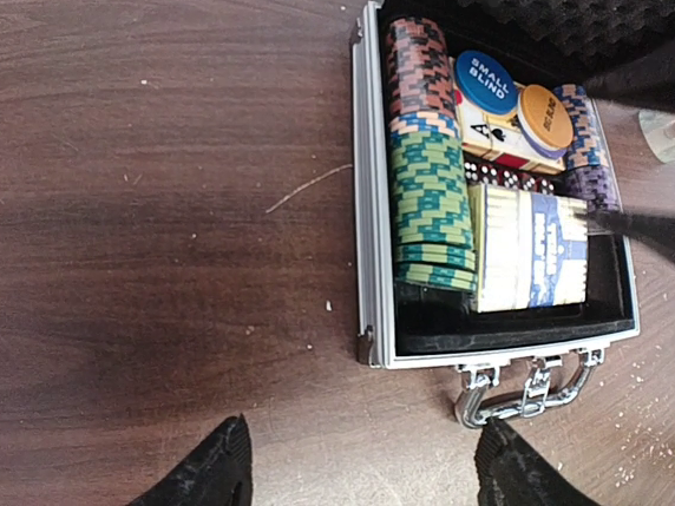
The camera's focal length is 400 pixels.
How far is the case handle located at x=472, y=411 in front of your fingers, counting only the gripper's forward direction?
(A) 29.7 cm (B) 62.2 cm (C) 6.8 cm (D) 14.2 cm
(C) 6.8 cm
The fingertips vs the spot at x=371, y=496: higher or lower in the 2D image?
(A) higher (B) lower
(A) higher
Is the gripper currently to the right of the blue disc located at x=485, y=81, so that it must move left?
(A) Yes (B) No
(B) No
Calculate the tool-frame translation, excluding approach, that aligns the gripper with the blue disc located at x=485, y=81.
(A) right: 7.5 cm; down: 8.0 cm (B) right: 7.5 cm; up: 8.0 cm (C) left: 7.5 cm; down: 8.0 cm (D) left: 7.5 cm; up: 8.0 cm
(B) right: 7.5 cm; up: 8.0 cm
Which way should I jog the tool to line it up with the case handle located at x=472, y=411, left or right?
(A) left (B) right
(B) right
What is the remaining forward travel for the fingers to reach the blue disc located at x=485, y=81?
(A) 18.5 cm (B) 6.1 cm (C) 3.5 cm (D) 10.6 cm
(A) 18.5 cm
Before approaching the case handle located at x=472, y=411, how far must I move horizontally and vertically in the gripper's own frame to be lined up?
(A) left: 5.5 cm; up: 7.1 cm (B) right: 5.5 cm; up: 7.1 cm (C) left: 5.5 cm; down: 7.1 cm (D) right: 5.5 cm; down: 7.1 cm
(D) right: 5.5 cm; down: 7.1 cm
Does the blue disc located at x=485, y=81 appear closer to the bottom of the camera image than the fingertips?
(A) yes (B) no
(B) no
